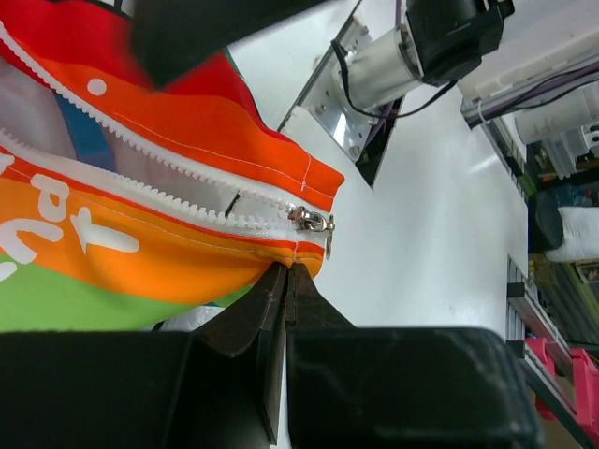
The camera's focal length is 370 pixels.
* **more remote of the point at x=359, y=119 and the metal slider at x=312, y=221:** point at x=359, y=119
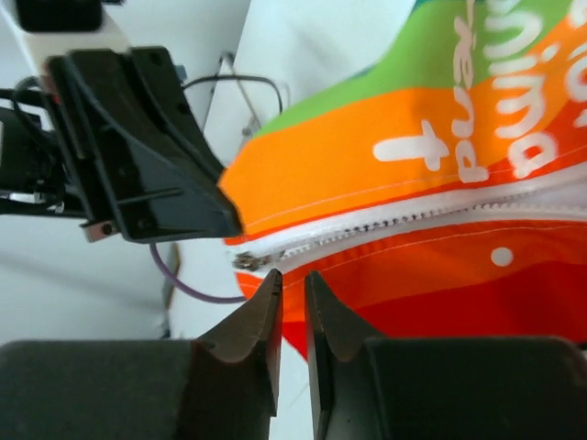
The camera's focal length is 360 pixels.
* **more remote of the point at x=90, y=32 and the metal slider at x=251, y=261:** point at x=90, y=32
